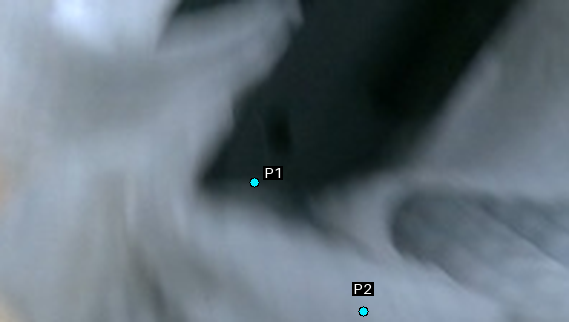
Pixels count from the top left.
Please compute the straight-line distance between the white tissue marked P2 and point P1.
1.6 cm.
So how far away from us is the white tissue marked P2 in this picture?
5.8 cm.
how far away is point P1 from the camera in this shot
6.1 cm.
